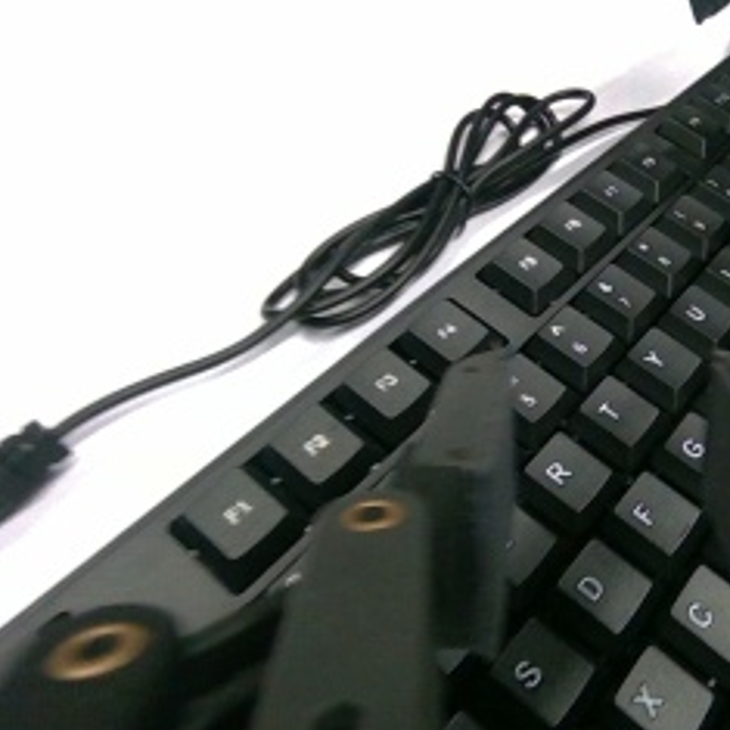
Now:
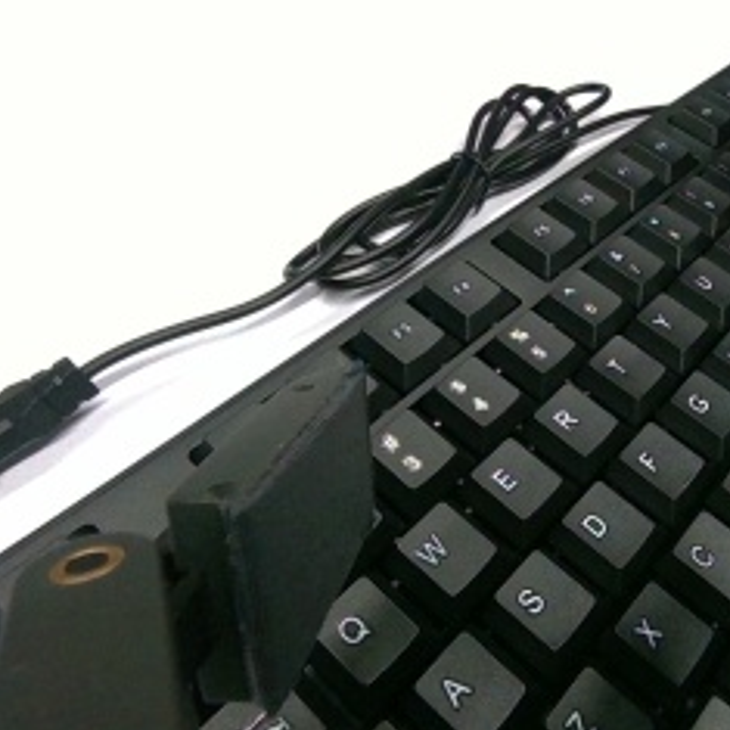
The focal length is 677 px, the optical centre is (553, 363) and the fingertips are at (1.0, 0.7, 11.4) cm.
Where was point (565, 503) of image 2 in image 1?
[559, 565]
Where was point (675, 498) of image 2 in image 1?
[672, 553]
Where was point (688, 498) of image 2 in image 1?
[684, 551]
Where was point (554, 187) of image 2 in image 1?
[538, 212]
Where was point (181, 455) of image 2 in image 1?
[166, 527]
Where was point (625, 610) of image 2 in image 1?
[625, 677]
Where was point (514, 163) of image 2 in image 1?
[497, 178]
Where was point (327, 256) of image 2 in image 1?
[308, 292]
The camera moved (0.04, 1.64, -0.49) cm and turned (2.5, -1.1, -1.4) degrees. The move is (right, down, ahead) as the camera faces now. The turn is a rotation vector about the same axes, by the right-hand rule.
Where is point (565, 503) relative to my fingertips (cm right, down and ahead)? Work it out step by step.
Same point in image 1: (559, 565)
Lens distortion: small
With the camera's turn undone = (559, 565) rotated by (-2.5, 1.1, 1.4) degrees = (567, 598)
Shift in y = 598 - 503 = 95 px
Pixels from centre = 598 - 363 = 235 px
Depth = (focal length × move down - pixels from centre × move ahead) / shift = (677 × 1.64 - 235 × (-0.49)) / 95 = (1110.28 - (-115.15)) / 95 = 1225.43 / 95 = 12.9 cm
Right of the camera = (x - centre x) × depth / focal length = (565 - 553) × 12.9 / 677 = 0.2 cm
Down from the camera = (y - centre y) × depth / focal length = (503 - 363) × 12.9 / 677 = 2.7 cm
Offset = (right, down, depth) - fingertips = (0.2, 2.7, 12.9) - (1.0, 0.7, 11.4) = (-0.8, 2.0, 1.5) cm
Between the fingers? no
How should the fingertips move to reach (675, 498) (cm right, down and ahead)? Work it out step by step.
Same point in image 1: (672, 553)
Lens distortion: small
With the camera's turn undone = (672, 553) rotated by (-2.5, 1.1, 1.4) degrees = (682, 589)
Shift in y = 589 - 498 = 91 px
Pixels from centre = 589 - 363 = 226 px
Depth = (focal length × move down - pixels from centre × move ahead) / shift = (677 × 1.64 - 226 × (-0.49)) / 91 = (1110.28 - (-110.74)) / 91 = 1221.02 / 91 = 13.4 cm
Right of the camera = (x - centre x) × depth / focal length = (675 - 553) × 13.4 / 677 = 2.4 cm
Down from the camera = (y - centre y) × depth / focal length = (498 - 363) × 13.4 / 677 = 2.7 cm
Offset = (right, down, depth) - fingertips = (2.4, 2.7, 13.4) - (1.0, 0.7, 11.4) = (1.4, 2.0, 2.0) cm
Between the fingers? no
